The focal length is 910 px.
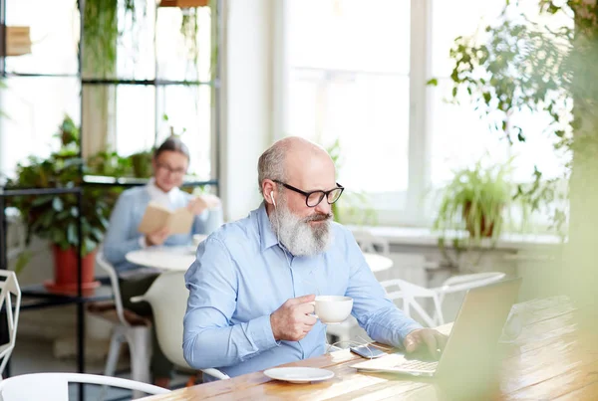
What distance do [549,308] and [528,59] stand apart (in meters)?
0.84

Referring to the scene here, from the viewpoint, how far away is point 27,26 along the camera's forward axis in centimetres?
464

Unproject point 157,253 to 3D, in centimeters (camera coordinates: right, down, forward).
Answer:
(-69, 26, 445)

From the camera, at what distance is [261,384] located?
77.4 inches

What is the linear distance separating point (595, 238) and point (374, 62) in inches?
90.7

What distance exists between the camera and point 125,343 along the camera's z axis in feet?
18.7

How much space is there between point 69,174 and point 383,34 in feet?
6.76

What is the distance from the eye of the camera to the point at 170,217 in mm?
4535

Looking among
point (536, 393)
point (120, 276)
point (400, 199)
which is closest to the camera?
point (536, 393)

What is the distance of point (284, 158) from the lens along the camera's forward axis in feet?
8.39

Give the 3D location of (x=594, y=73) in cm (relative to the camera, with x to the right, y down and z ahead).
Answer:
(100, -43, 307)

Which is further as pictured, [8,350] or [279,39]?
[279,39]

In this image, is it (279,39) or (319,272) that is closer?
(319,272)

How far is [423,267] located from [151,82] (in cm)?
183

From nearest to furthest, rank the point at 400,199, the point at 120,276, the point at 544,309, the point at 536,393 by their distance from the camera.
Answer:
the point at 536,393, the point at 544,309, the point at 120,276, the point at 400,199

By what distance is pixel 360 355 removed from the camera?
2291 millimetres

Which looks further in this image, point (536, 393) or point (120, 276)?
point (120, 276)

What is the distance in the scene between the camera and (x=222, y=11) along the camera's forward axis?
5.70 meters

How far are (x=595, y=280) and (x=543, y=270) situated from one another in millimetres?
986

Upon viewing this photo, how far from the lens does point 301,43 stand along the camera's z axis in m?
5.87

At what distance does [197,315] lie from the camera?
236cm

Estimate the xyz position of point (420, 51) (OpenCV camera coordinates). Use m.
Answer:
(0.72, -0.89, 5.45)

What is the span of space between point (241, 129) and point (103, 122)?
90 cm
